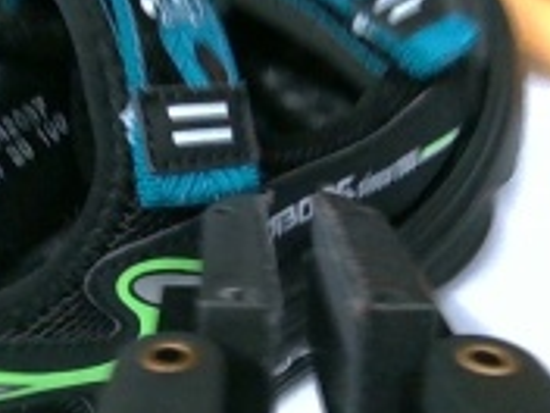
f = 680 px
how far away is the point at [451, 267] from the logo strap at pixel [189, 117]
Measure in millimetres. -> 81 millimetres
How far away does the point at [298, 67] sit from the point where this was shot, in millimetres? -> 147 millimetres
